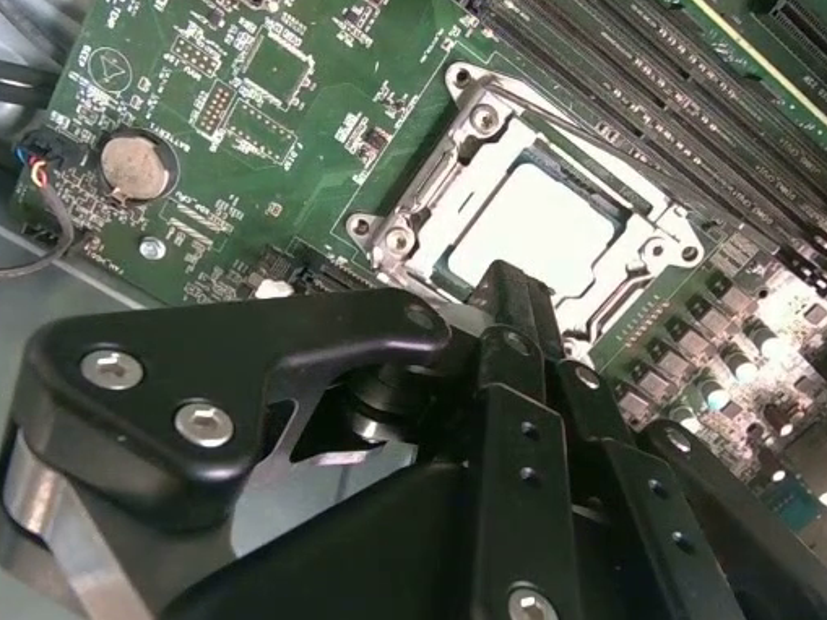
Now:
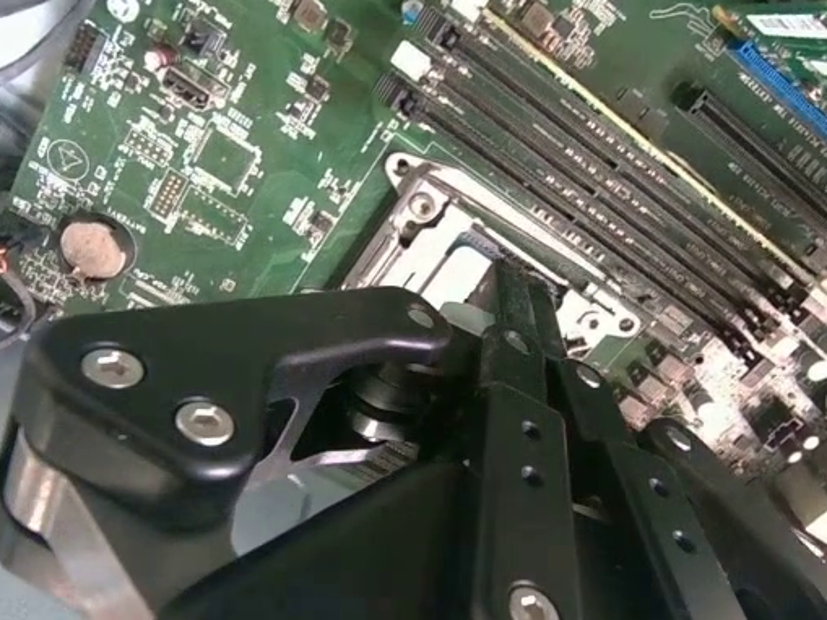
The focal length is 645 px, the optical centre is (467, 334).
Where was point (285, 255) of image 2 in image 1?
[335, 177]
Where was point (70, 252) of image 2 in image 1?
[111, 170]
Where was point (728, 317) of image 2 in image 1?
[796, 246]
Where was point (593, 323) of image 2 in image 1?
[657, 250]
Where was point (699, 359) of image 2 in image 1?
[763, 292]
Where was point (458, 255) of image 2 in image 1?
[520, 173]
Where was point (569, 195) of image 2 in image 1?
[636, 111]
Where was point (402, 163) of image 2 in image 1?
[462, 74]
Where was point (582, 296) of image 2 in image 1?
[647, 220]
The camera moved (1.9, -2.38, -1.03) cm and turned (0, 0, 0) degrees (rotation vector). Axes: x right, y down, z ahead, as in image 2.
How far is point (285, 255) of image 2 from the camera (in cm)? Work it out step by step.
In image 1: (335, 177)
Lens distortion: small
With the camera's turn undone = (335, 177) rotated by (0, 0, 0) degrees = (335, 177)
Parallax in y = 177 - 255 = -78 px
Pixels from centre = 177 - 334 = -157 px
Depth = (focal length · move down - pixels from centre · move ahead) / parallax = (645 · (-2.38) - (-157) · (-1.03)) / (-78) = (-1535.1 - 161.71) / (-78) = -1696.81 / (-78) = 21.8 cm
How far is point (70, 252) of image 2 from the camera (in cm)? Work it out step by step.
In image 1: (111, 170)
Lens distortion: small
With the camera's turn undone = (111, 170) rotated by (0, 0, 0) degrees = (111, 170)
Parallax in y = 170 - 252 = -82 px
Pixels from centre = 170 - 334 = -164 px
Depth = (focal length · move down - pixels from centre · move ahead) / parallax = (645 · (-2.38) - (-164) · (-1.03)) / (-82) = (-1535.1 - 168.92) / (-82) = -1704.02 / (-82) = 20.8 cm
